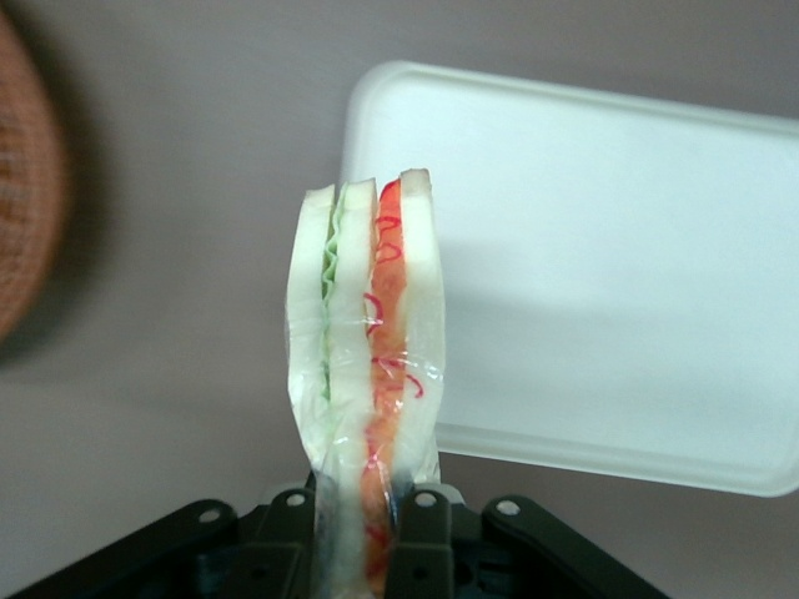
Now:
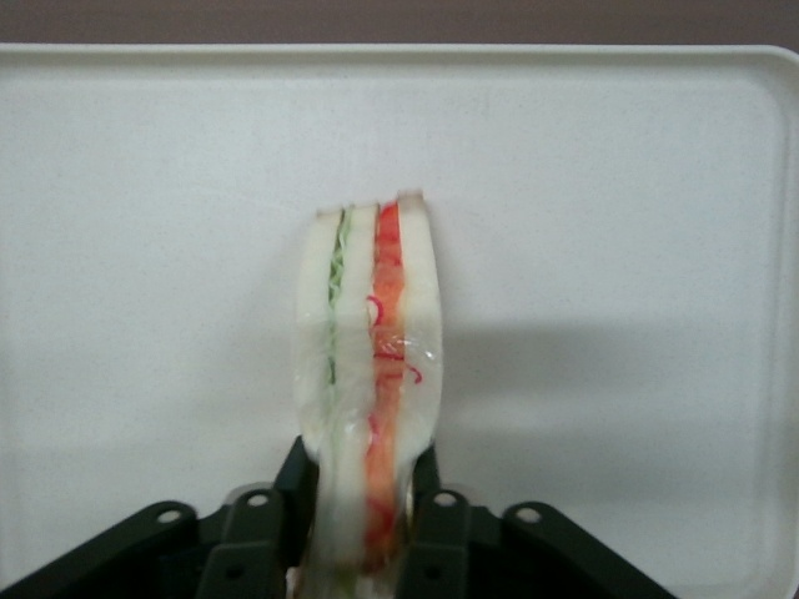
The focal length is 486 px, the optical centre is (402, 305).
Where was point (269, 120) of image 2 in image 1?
[563, 134]
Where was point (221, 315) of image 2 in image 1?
[505, 250]
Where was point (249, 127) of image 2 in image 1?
[550, 137]
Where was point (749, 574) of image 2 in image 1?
[782, 464]
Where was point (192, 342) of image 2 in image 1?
[483, 264]
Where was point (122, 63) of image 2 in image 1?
[483, 83]
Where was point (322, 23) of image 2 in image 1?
[611, 77]
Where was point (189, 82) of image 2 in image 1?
[520, 102]
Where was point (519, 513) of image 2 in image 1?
on the gripper
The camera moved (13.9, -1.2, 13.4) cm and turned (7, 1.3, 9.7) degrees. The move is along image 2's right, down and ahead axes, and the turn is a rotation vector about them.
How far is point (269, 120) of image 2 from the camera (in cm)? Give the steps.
Match in image 1: (563, 134)
Lens distortion: small
With the camera's turn undone = (563, 134) rotated by (-7, -1.3, -9.7) degrees = (520, 177)
Parallax in x = 520 - 269 = 251 px
Pixels from centre = 520 - 402 = 118 px
Depth = (focal length * move right - pixels from centre * move ahead) / parallax = (486 * 13.9 - 118 * 13.4) / 251 = (6755.4 - 1581.2) / 251 = 5174.2 / 251 = 20.6 cm
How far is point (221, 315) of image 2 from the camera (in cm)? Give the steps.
Match in image 1: (505, 250)
Lens distortion: small
With the camera's turn undone = (505, 250) rotated by (-7, -1.3, -9.7) degrees = (487, 294)
Parallax in x = 487 - 221 = 266 px
Pixels from centre = 487 - 402 = 85 px
Depth = (focal length * move right - pixels from centre * move ahead) / parallax = (486 * 13.9 - 85 * 13.4) / 266 = (6755.4 - 1139) / 266 = 5616.4 / 266 = 21.1 cm
